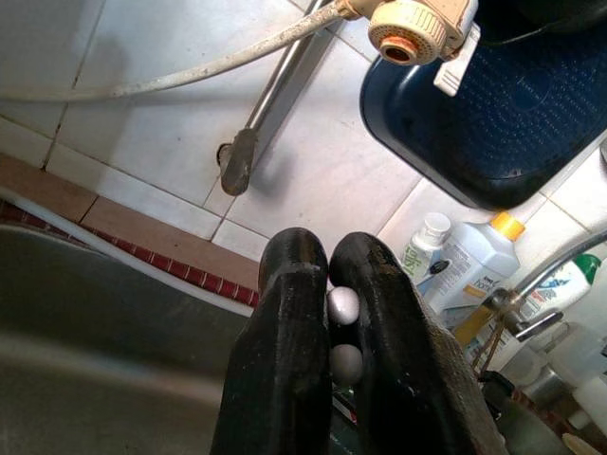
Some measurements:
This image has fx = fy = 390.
Q: The spot at pixel [151, 404] is how far from the camera? I need it in mm. Just the number.
A: 428
Q: In this image, which is closer: the spot at pixel [316, 256] or the spot at pixel [517, 154]?
A: spot at pixel [316, 256]
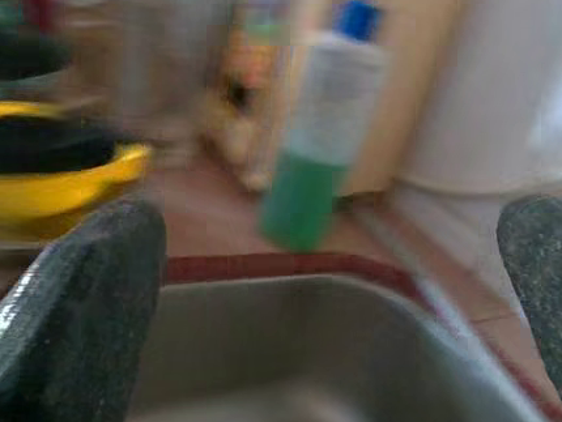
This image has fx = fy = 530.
Q: The spot at pixel [205, 272] is how far from the camera? I need it in mm. Just the number.
A: 388
Q: In this image, which is closer: the spot at pixel [552, 345] or the spot at pixel [154, 28]?
A: spot at pixel [552, 345]
